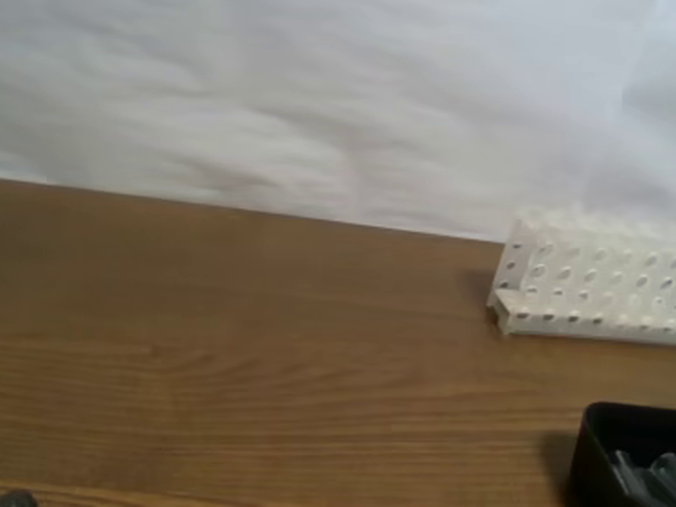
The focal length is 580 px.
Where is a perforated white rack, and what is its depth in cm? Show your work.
Pixel: (599, 277)
Edge pixels: (610, 338), (619, 223)
Apparent size = √((619 − 610)² + (338 − 223)²) = 115 px
Actual size ≈ 9.5 cm
Depth = focal length × actual size / apparent size = 580 × 9.5 / 115 = 47.9 cm
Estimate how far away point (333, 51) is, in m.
0.549
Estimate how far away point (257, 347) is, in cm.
42.5
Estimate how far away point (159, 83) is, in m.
0.567
